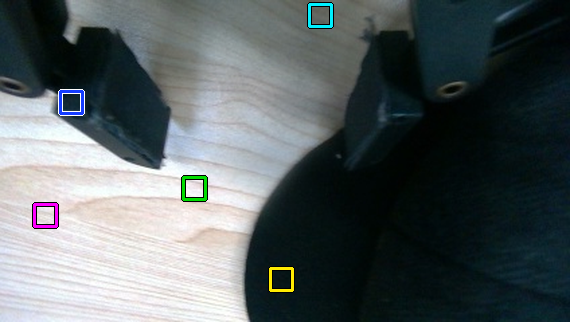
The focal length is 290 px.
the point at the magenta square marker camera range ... 13.4 centimeters
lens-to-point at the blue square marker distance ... 6.2 centimeters
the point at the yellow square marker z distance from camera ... 14.4 centimeters
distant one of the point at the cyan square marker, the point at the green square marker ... The point at the green square marker
